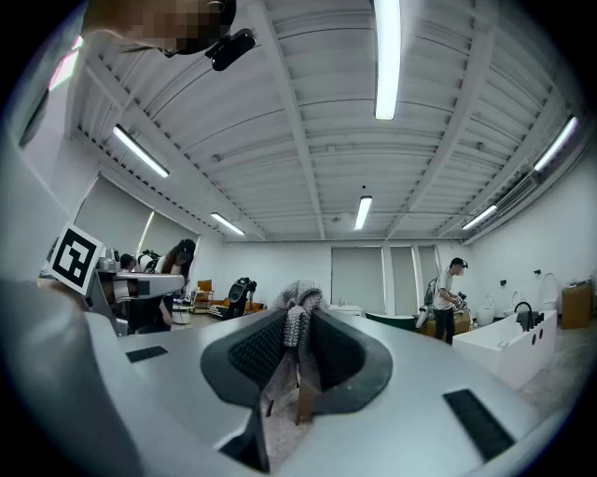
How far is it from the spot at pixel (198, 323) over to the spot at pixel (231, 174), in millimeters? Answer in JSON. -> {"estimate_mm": 3446}
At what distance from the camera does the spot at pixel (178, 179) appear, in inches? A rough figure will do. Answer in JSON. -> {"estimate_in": 86}
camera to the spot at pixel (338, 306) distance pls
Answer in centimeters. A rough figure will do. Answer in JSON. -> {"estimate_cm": 333}
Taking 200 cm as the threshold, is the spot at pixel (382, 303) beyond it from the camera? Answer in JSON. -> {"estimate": true}
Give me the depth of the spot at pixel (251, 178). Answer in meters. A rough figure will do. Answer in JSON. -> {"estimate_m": 2.25}
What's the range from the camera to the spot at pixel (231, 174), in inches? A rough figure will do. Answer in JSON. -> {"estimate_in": 85}
